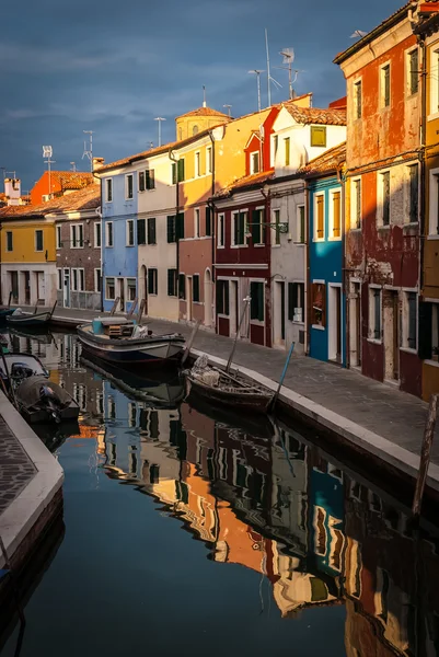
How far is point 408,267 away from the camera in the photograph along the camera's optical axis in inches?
774

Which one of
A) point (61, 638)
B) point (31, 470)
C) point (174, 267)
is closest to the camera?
point (61, 638)

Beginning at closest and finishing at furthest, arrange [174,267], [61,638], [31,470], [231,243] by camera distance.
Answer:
1. [61,638]
2. [31,470]
3. [231,243]
4. [174,267]

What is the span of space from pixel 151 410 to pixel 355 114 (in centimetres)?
990

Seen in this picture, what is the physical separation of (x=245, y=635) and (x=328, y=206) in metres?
17.9

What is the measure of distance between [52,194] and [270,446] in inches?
2034

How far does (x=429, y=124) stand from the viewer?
18.3 metres

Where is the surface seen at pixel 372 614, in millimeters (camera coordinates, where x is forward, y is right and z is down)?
(9734, 1792, 3348)

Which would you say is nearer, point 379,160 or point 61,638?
point 61,638

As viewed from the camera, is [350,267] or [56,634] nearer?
[56,634]

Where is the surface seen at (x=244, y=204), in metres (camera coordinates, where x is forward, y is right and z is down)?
(32.62, 0.99, -4.87)

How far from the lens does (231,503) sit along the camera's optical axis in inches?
558

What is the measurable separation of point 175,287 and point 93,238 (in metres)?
12.0

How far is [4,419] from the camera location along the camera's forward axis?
16969 mm

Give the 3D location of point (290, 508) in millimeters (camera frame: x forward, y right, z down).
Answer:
(13805, 1180, 2987)

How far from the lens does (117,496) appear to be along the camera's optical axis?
575 inches

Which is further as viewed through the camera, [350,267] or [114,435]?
[350,267]

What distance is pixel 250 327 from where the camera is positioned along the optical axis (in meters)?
32.3

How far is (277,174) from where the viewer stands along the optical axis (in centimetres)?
2920

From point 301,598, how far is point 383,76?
49.3ft

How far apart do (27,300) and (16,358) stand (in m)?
34.9

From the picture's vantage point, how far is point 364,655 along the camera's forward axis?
878 cm

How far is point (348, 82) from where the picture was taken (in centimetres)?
2342
